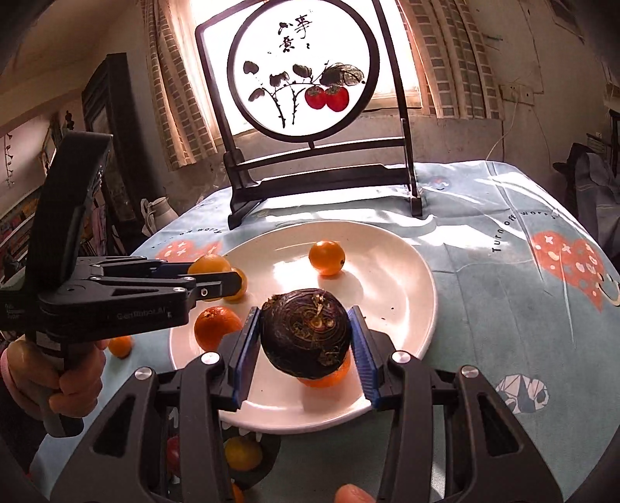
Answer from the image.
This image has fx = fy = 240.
The breadth of the orange fruit at (x=326, y=255) is about 3.9 cm.
From where the picture was taken, the white plate is about 23.7 cm away.
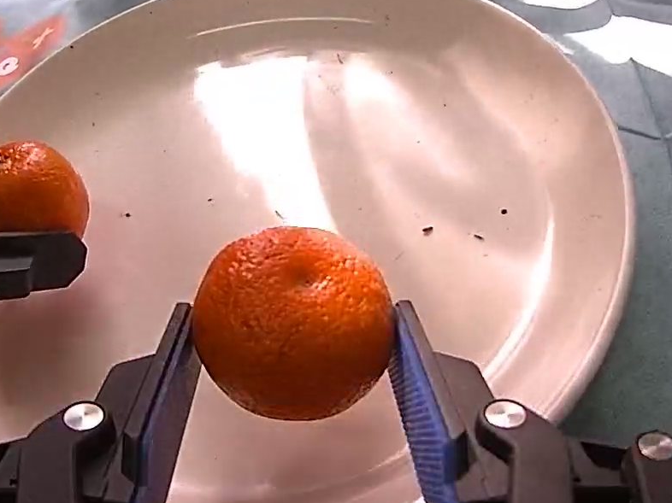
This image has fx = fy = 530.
The breadth of the orange at (x=291, y=325) is about 4.2 cm.
From where the picture was taken, the white plate is about 20.8 cm away.
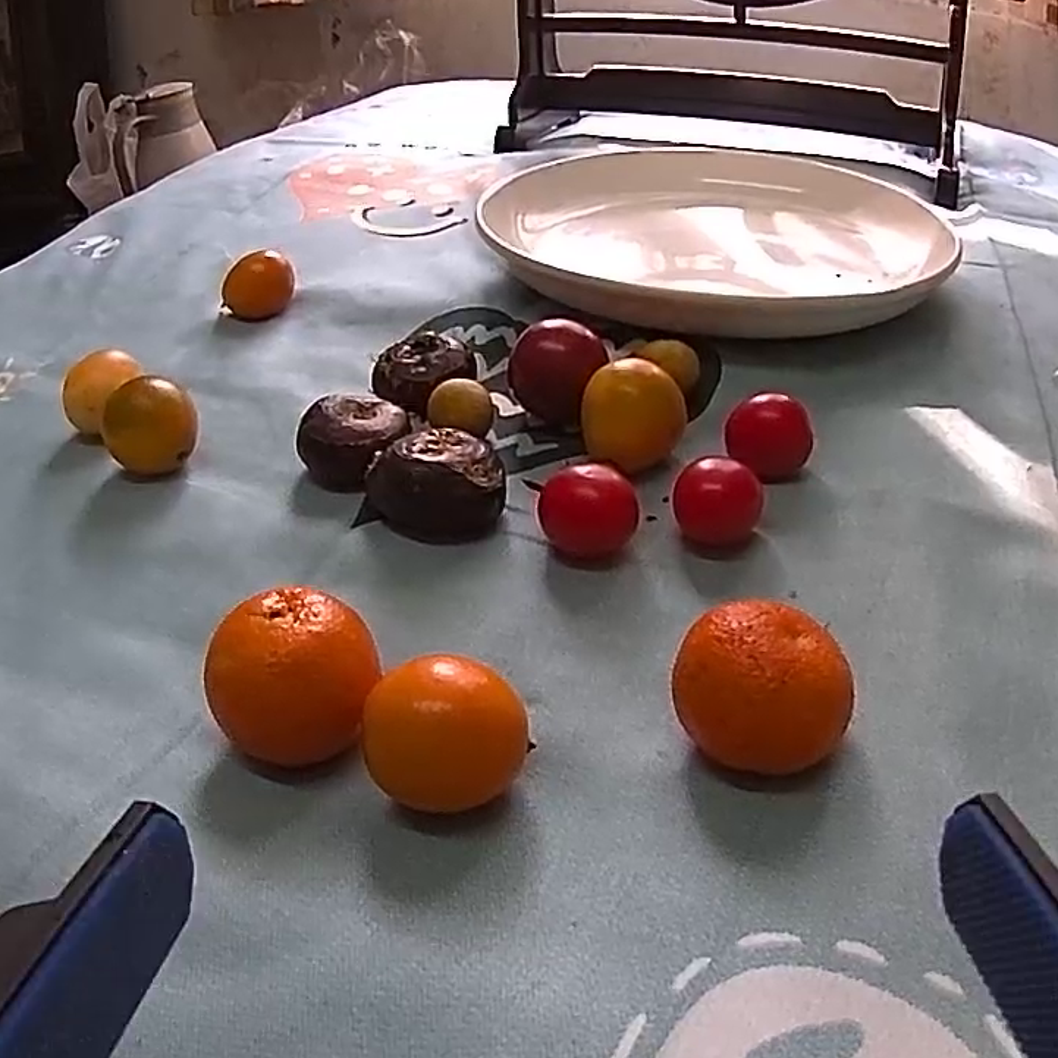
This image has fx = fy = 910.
The breadth of the small orange at (x=446, y=734) is about 3.8 cm.
From where the picture was taken, the small orange at (x=446, y=734) is about 19.3 cm away.
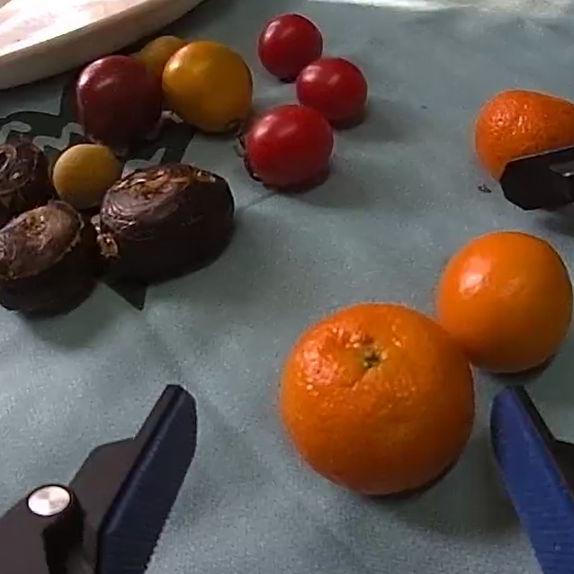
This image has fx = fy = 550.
From where the picture was taken, the orange fruit at (x=374, y=395) is about 11.1 cm away.
